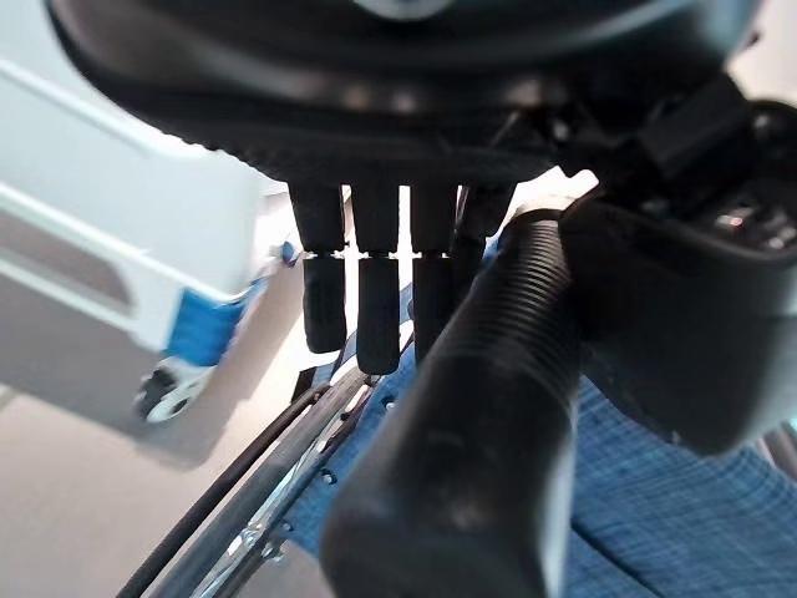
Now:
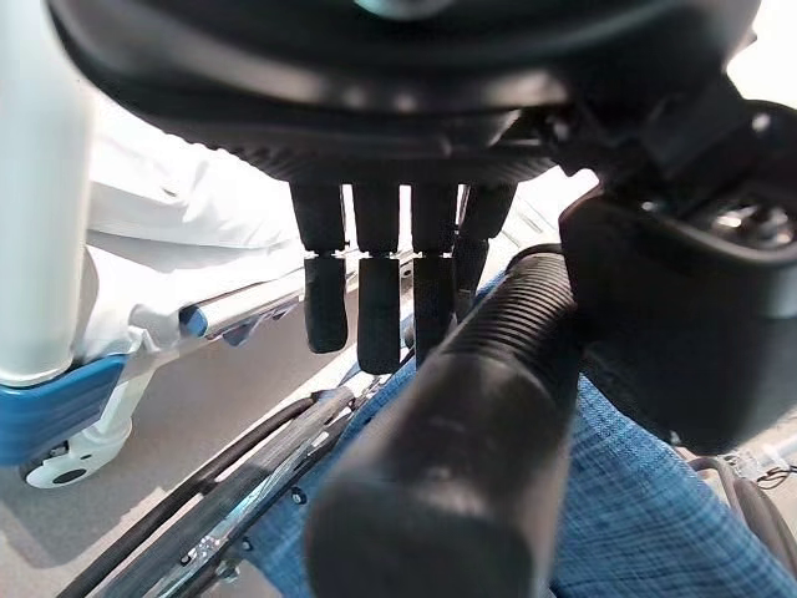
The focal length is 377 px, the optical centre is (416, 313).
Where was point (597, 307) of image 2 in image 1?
on the gripper
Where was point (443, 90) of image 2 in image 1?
on the gripper
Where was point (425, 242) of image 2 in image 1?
on the gripper
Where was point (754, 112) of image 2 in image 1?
on the gripper
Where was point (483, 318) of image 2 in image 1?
on the gripper
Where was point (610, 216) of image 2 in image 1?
on the gripper
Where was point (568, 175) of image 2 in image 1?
on the gripper
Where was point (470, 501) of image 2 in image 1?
moved
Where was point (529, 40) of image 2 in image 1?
on the gripper
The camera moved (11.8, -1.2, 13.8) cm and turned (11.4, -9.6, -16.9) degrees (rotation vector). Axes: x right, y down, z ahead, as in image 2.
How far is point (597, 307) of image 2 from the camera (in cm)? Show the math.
In image 1: it moves with the camera, so can't triangulate
Depth ≈ 6.1 cm
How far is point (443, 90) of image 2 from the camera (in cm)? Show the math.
In image 1: it moves with the camera, so can't triangulate
Depth ≈ 4.8 cm
